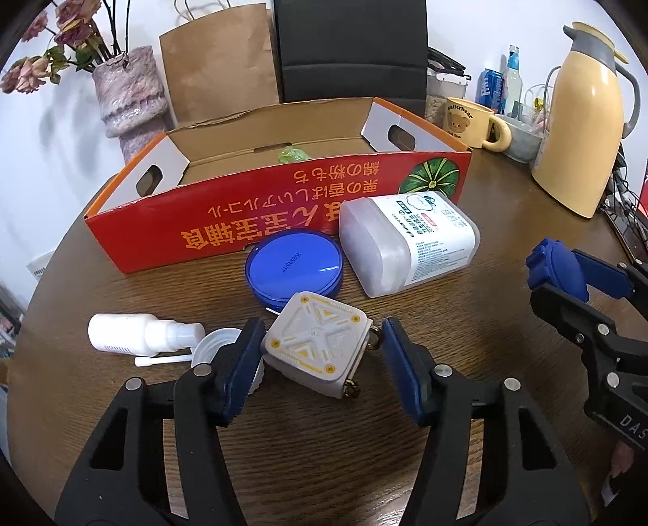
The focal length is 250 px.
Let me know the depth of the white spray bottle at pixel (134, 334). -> around 11.5 cm
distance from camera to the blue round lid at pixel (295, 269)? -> around 15.9 cm
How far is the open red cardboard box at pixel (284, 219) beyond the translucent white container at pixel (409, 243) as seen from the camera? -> around 4.7 cm
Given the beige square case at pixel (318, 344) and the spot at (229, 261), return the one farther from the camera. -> the spot at (229, 261)
